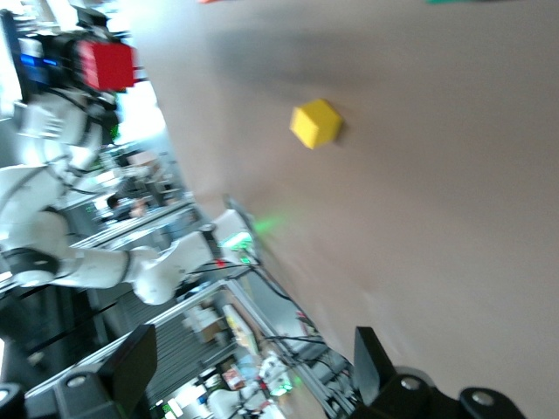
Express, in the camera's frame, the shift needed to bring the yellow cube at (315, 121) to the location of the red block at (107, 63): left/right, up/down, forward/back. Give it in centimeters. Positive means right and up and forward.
[-27.7, +6.2, -5.8]
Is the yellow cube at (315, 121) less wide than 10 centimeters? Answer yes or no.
yes
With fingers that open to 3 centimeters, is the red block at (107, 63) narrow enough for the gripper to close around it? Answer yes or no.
no
